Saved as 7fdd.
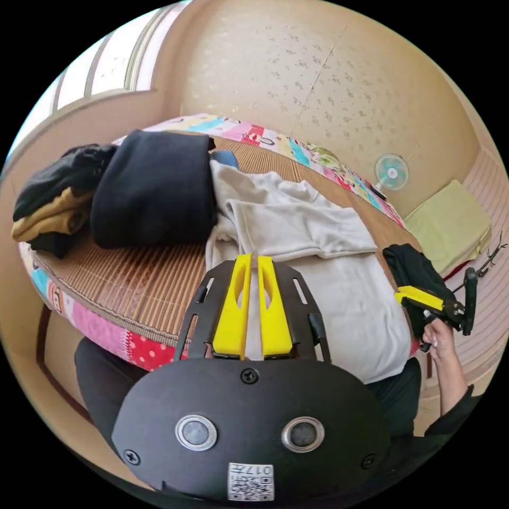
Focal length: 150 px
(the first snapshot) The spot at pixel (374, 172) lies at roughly 1.042 m from the camera.
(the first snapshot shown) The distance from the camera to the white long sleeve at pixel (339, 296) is 0.272 m.
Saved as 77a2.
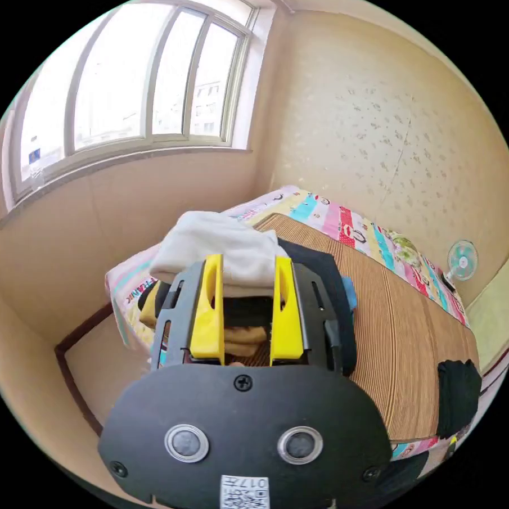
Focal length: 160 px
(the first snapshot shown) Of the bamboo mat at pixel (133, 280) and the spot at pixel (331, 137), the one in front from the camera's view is the bamboo mat at pixel (133, 280).
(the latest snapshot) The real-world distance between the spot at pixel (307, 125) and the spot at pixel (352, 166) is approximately 0.528 m.
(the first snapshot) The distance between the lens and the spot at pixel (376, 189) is 1.103 m.
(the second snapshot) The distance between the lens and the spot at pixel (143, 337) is 0.308 m.
